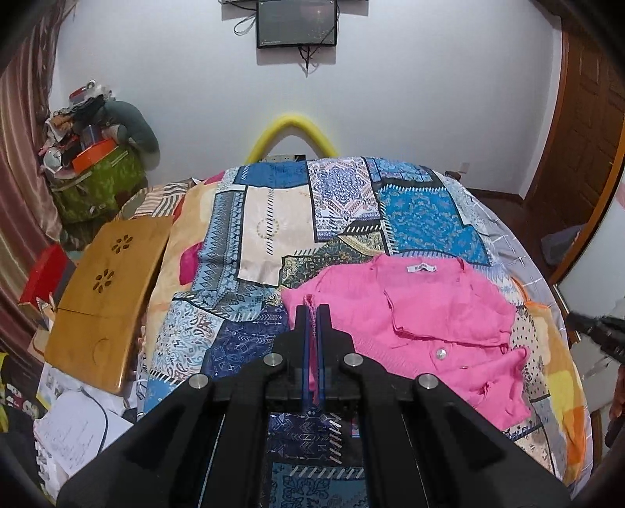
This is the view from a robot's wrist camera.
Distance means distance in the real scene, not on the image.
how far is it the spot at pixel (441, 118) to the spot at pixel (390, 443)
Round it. The spot at pixel (390, 443) lies at a distance from the spot at pixel (441, 118) of about 171 cm.
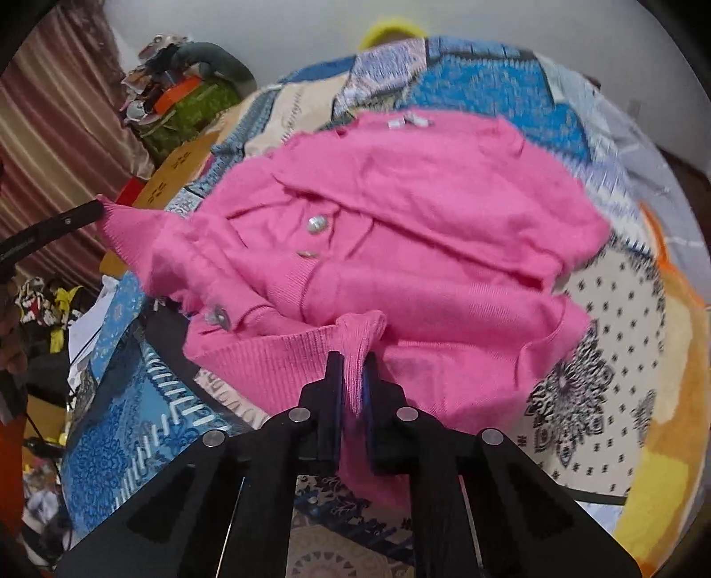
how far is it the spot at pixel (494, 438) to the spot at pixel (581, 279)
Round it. The spot at pixel (581, 279) lies at a distance from the spot at pixel (494, 438) of about 16 cm.
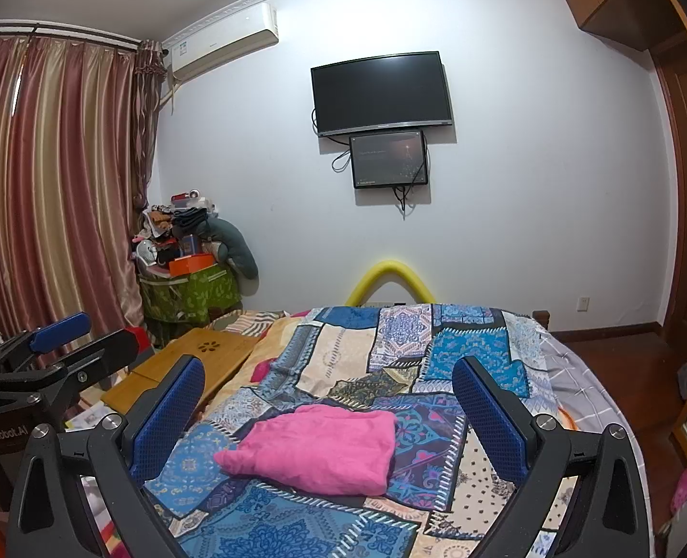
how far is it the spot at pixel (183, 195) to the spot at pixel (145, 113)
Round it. The spot at pixel (145, 113) lies at a distance from the spot at pixel (183, 195) of about 85 cm.
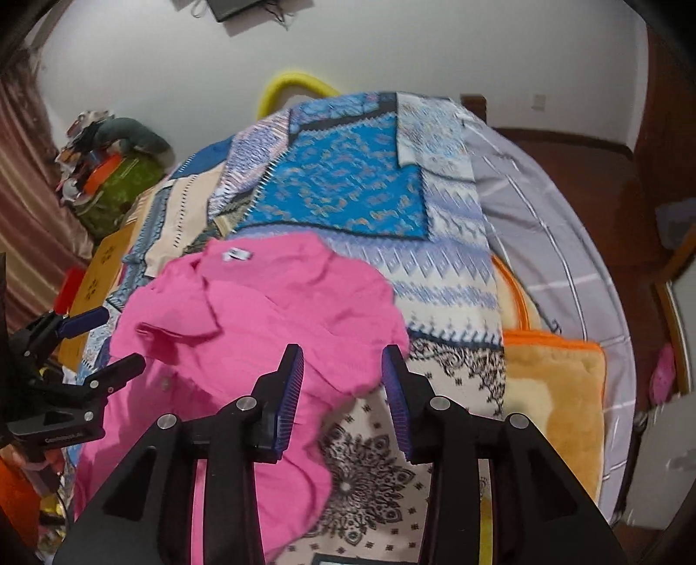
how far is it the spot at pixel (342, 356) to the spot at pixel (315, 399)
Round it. The spot at pixel (315, 399) lies at a distance from the spot at pixel (342, 356) of about 4 cm.
